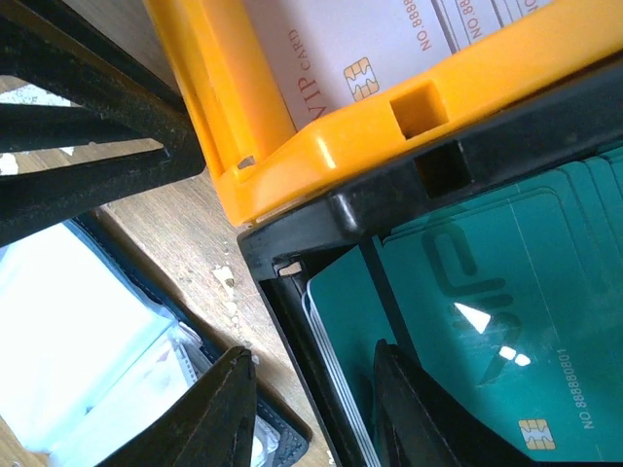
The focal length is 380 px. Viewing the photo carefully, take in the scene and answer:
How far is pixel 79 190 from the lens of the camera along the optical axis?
0.10 m

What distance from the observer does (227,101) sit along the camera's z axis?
97 millimetres

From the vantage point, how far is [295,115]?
12.8 cm

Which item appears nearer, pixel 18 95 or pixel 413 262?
pixel 413 262

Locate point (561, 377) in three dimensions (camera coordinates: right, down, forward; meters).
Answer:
(0.075, 0.043, 0.114)

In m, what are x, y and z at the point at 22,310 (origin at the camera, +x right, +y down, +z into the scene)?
(-0.125, 0.033, 0.163)

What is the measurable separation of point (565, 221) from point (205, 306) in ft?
0.43

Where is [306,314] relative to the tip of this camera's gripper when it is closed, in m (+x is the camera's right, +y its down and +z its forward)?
(-0.002, -0.012, 0.003)

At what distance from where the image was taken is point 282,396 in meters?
0.15

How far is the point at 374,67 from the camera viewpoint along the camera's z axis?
0.12m

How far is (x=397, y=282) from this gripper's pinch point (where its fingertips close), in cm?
4.6

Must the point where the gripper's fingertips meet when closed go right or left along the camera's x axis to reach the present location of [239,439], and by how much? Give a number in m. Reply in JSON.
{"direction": "left", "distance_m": 0.018}

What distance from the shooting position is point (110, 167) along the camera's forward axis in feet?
0.36

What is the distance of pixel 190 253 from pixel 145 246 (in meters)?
0.02

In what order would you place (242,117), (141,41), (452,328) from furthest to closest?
(141,41) → (452,328) → (242,117)

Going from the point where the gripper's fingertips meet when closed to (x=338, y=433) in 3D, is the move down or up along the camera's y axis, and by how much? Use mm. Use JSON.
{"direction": "down", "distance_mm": 24}

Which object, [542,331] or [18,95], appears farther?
[18,95]

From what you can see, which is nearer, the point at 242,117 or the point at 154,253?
the point at 242,117

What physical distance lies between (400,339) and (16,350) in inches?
6.50

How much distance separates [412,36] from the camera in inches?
4.37

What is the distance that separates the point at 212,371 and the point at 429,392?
42mm

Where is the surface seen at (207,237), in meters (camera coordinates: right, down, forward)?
(-0.042, 0.001, 0.153)

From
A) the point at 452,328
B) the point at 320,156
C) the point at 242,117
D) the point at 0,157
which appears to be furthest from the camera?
the point at 0,157

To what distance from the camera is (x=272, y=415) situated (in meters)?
0.15

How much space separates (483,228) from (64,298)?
162 mm

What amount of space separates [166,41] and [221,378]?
0.10 meters

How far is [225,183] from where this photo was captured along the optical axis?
105 millimetres
